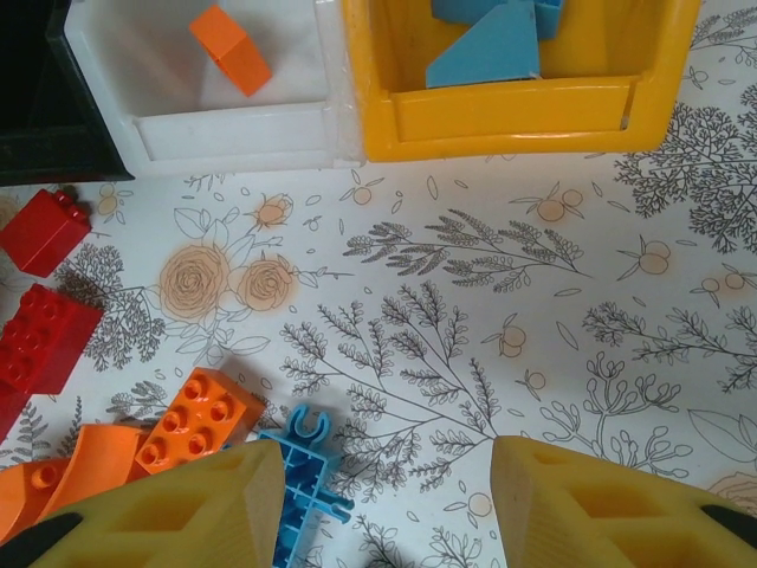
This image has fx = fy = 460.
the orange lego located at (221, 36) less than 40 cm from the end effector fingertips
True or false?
true
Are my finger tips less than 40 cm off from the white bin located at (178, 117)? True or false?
true
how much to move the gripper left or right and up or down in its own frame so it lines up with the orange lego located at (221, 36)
left 8.2 cm, up 8.7 cm
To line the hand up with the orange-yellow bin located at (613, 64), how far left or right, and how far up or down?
right 10.6 cm, up 7.4 cm
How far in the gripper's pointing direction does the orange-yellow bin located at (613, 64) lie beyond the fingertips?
16.2 cm
